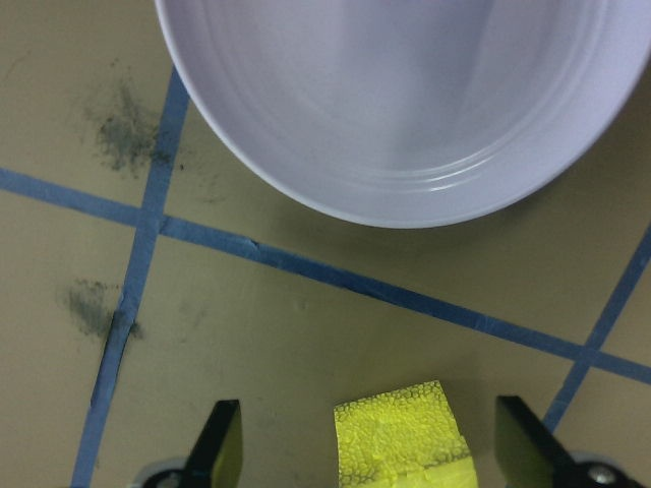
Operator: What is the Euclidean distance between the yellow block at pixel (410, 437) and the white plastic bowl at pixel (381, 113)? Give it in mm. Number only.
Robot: 152
